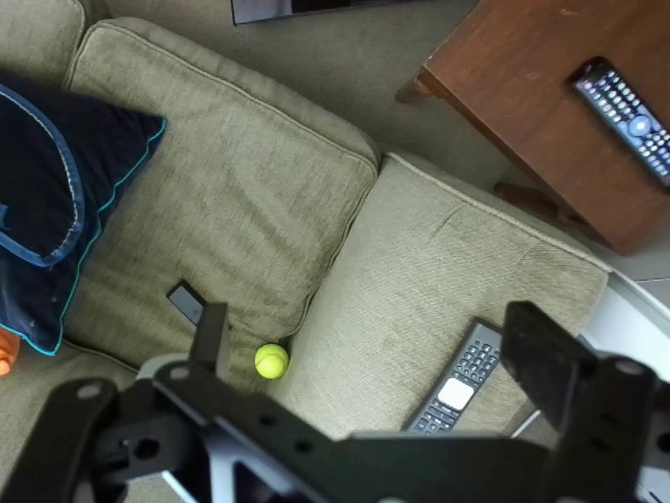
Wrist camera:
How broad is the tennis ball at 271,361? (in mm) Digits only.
43
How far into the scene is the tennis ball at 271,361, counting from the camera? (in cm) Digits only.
62.1
